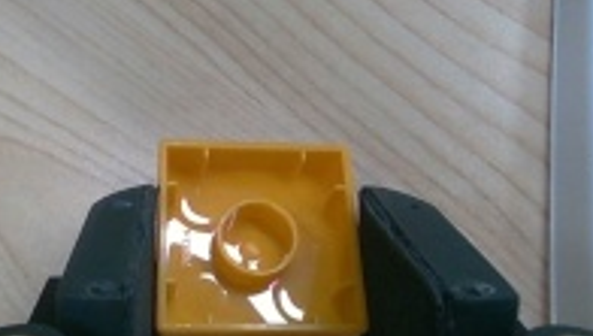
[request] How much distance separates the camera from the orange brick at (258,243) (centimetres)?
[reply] 9.3 centimetres
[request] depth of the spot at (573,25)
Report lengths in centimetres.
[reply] 14.7 centimetres
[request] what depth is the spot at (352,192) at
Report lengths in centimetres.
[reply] 9.9 centimetres
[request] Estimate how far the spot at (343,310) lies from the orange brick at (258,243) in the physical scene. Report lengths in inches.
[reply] 0.6 inches
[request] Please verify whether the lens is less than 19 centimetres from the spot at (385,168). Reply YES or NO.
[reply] YES
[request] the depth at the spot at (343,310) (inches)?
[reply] 3.6 inches
